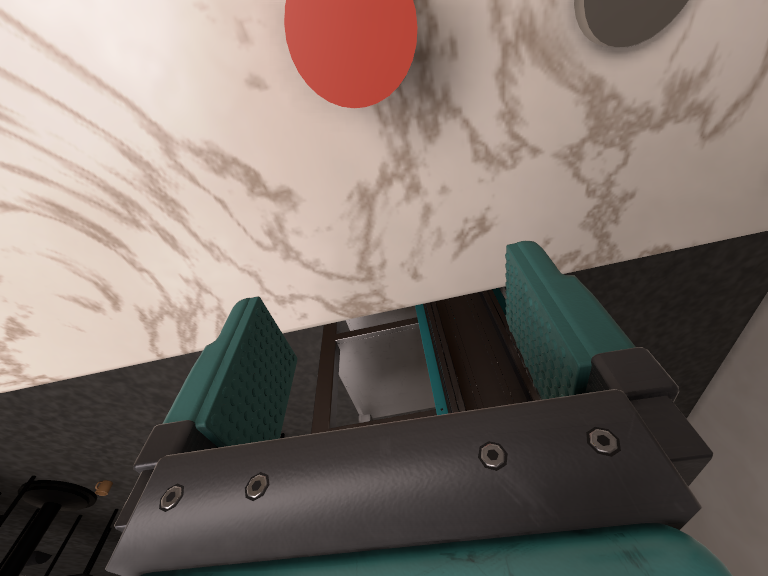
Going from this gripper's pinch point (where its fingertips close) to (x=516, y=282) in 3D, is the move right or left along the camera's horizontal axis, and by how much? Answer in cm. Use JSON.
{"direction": "right", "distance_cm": 4.2}

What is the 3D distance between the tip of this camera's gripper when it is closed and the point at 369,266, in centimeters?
28.7

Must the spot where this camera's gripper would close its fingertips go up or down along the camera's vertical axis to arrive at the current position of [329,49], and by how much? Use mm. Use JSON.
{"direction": "up", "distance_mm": 156}

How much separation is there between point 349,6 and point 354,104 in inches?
2.00

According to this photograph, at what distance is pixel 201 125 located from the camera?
1.007 ft

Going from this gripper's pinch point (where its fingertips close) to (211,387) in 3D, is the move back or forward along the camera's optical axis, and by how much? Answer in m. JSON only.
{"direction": "back", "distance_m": 0.037}

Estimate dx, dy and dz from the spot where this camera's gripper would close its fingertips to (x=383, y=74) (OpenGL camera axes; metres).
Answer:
(-0.002, 0.146, -0.084)

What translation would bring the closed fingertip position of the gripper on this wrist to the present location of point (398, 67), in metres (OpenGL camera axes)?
(0.008, 0.150, -0.083)

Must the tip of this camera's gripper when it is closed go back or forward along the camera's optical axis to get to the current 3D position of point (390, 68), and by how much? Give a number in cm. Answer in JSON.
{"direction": "forward", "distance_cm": 8.3}

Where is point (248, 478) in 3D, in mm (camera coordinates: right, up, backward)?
(-26, -36, -63)

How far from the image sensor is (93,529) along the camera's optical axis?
318.3 centimetres

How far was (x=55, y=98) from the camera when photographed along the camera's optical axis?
0.287 metres

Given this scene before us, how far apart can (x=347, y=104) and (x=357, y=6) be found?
51 millimetres

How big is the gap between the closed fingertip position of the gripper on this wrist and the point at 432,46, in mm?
262

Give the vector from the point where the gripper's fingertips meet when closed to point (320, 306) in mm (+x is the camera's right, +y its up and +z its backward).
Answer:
(-88, -17, -319)

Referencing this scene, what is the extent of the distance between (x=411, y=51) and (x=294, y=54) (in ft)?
0.239

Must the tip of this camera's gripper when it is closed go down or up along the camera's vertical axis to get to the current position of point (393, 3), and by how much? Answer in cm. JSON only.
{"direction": "up", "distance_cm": 17.4}

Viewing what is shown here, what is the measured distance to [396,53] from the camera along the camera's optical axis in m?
0.209

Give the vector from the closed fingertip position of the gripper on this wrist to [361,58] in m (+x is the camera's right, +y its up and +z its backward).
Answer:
(-0.016, 0.153, -0.079)

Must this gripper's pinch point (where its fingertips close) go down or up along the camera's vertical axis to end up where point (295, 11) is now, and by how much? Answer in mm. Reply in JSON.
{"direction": "up", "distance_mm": 169}
